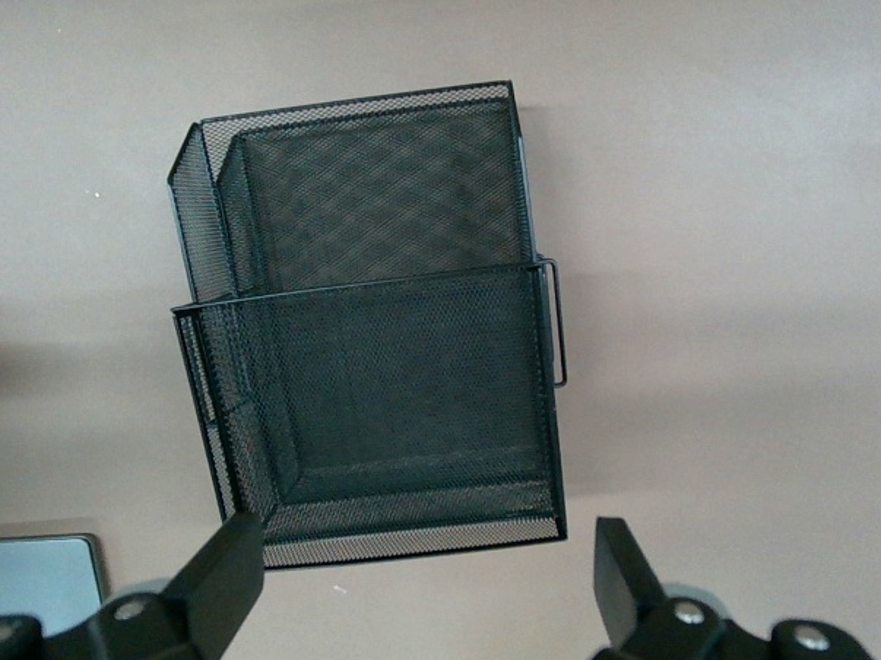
- wrist cam: the basket at pixel x=365, y=330 above or below the jaws' center line, how far
Give it in millimetres. Roughly is fine. Use a full sentence.
- From the hand camera's perspective, the basket at pixel x=365, y=330 is offset from the gripper centerline by 13 mm up.
- How far does the basket at pixel x=365, y=330 lie from the point of view of this shot? Give it in millimetres. Roughly is fine. Use a full sentence.
- The estimated depth of the basket at pixel x=365, y=330 from the camera is 522 mm.
- Sideways adjustment for the basket at pixel x=365, y=330? Give it in millimetres. Roughly is fine. Use a full sentence.
- The arm's lateral step to align the jaws with the basket at pixel x=365, y=330 is 83 mm left.
